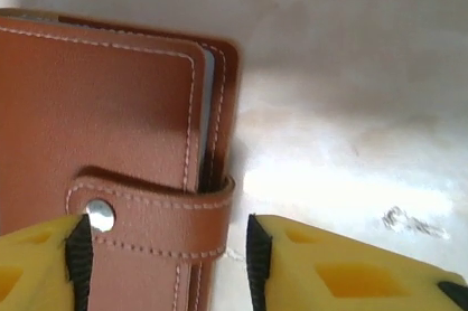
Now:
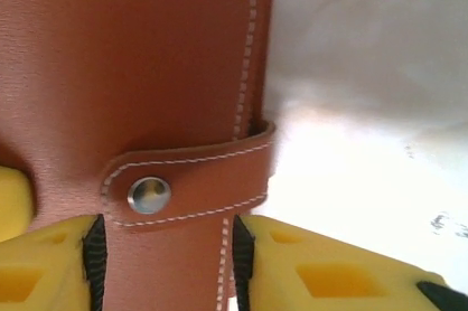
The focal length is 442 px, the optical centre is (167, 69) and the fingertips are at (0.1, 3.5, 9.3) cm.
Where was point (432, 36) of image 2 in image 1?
[366, 37]
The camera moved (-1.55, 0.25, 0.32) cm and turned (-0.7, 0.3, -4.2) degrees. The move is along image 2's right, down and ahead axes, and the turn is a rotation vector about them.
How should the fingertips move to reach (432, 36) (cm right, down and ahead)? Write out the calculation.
Match in image 1: (366, 37)
Lens distortion: small
Corrected for the turn = (366, 37) rotated by (0.7, -0.3, 4.2) degrees = (365, 46)
Disparity in x = 365 - 432 = -67 px
Pixels from centre = 365 - 167 = 198 px
Depth = (focal length * move right - pixels from centre * move ahead) / disparity = (442 * (-1.55) - 198 * 0.32) / (-67) = (-685.1 - 63.36) / (-67) = -748.46 / (-67) = 11.2 cm
Right of the camera = (x - centre x) * depth / focal length = (432 - 167) * 11.2 / 442 = 6.7 cm
Down from the camera = (y - centre y) * depth / focal length = (36 - 69) * 11.2 / 442 = -0.8 cm
From the fingertips = (right, down, depth) - fingertips = (6.7, -0.8, 11.2) - (0.1, 3.5, 9.3) = (6.6, -4.3, 1.9) cm
If I closed now, would that point be between the fingertips? no
